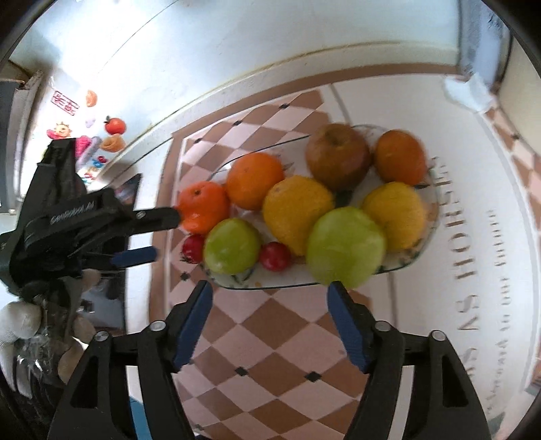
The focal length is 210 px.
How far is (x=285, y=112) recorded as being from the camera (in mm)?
281

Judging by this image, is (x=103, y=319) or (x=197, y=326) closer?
(x=197, y=326)

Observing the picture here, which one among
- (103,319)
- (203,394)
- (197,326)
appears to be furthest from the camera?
(103,319)

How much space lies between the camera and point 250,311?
219 millimetres

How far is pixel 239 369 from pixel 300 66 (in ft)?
1.46

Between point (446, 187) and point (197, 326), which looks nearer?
point (197, 326)

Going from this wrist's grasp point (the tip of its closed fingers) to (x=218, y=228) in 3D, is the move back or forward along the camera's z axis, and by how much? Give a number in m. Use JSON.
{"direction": "forward", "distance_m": 0.065}

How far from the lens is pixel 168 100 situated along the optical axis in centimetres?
31.2

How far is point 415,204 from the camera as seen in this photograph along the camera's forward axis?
13.0cm

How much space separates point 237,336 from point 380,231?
18.6 centimetres

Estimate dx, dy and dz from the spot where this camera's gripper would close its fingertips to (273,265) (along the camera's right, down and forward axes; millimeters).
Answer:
(3, -4, 61)

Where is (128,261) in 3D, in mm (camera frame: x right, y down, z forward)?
(-154, 35, 190)

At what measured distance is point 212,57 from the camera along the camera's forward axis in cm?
24.3

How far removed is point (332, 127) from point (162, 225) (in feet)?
0.55

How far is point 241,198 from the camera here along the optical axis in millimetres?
204

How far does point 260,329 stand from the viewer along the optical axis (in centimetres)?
20.9

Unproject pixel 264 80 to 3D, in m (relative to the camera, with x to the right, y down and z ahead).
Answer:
(-0.008, -0.257, 0.292)

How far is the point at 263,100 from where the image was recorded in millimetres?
309

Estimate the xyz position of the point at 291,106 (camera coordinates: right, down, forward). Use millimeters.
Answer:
(35, -189, 280)

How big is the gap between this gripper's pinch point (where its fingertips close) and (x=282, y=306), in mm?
90

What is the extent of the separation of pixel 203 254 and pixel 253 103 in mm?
269

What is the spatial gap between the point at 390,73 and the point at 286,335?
0.41 m

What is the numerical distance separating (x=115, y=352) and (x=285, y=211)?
0.15 m

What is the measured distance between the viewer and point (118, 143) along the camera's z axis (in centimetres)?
38.0

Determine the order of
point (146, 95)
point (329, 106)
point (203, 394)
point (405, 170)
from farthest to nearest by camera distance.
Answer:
point (146, 95) → point (329, 106) → point (203, 394) → point (405, 170)

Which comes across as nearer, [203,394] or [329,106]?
[203,394]

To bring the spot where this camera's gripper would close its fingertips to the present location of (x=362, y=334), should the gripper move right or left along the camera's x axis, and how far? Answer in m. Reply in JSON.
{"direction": "right", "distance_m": 0.036}
